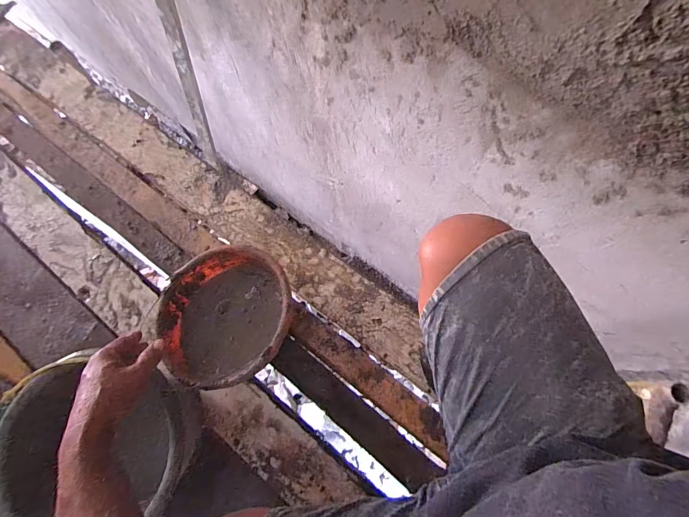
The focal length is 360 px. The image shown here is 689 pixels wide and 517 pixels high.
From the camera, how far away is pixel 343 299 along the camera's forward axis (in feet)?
2.557

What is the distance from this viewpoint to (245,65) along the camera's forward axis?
132.5cm

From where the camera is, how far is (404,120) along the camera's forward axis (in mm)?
968

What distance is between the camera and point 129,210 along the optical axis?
897 mm

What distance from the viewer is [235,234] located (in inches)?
33.25

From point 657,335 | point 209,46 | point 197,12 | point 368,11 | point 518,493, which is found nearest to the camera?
point 518,493

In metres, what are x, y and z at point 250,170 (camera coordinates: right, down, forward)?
(-0.649, -0.610, 2.525)

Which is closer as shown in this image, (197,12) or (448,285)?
(448,285)

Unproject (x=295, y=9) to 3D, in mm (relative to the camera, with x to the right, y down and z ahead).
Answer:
(-120, -612, 896)

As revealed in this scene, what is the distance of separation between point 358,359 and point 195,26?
4.232 feet

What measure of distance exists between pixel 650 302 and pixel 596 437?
779mm

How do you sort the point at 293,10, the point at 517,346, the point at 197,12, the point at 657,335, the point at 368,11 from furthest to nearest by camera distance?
1. the point at 197,12
2. the point at 657,335
3. the point at 293,10
4. the point at 368,11
5. the point at 517,346

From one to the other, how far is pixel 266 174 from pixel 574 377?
7.207 feet

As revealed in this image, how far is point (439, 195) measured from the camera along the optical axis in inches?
45.83

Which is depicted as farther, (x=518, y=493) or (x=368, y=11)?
(x=368, y=11)

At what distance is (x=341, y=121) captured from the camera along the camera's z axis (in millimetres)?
1189

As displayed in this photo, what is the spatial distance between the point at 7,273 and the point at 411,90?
3.252 ft

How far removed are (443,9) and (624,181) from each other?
459 mm

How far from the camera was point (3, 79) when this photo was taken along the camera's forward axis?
1.067 meters

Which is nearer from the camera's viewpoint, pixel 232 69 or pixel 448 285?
pixel 448 285

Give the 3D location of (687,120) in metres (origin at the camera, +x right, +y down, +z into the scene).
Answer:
(0.501, -0.202, 0.532)

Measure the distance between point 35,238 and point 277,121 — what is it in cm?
96.3

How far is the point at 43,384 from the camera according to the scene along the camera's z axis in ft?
2.014
